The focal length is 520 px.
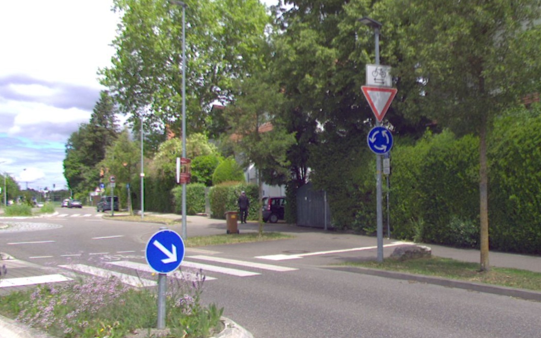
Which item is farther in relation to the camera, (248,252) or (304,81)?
(304,81)

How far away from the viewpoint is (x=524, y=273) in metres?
9.63

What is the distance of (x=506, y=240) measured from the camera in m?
12.9

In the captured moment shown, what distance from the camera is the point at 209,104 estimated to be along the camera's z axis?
53386 millimetres

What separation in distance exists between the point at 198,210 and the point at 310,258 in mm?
28030

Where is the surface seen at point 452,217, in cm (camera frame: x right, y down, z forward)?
(542, 140, 1486)

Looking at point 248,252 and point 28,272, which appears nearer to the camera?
point 28,272

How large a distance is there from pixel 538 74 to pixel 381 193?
10.7 meters

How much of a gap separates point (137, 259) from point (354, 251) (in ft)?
18.8

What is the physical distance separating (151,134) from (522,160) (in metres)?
43.2

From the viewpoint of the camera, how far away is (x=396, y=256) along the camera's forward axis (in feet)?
39.1

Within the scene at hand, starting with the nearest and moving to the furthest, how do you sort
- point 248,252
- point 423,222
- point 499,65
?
point 499,65 → point 248,252 → point 423,222

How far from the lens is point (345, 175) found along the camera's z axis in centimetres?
2007

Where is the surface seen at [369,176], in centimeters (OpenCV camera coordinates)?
(370, 27, 1891)

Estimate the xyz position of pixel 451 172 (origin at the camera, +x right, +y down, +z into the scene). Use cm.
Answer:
(540, 11, 1490)

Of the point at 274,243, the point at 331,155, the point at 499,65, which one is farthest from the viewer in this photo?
the point at 331,155

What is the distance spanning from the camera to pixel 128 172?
42.0 metres

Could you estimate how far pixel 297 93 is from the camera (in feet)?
77.3

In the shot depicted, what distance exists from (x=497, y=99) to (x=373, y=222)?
10618 mm

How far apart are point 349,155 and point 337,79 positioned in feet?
10.2

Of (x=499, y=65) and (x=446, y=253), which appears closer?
(x=499, y=65)

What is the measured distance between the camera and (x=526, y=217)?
12.3 meters

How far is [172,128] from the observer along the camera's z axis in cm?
4964
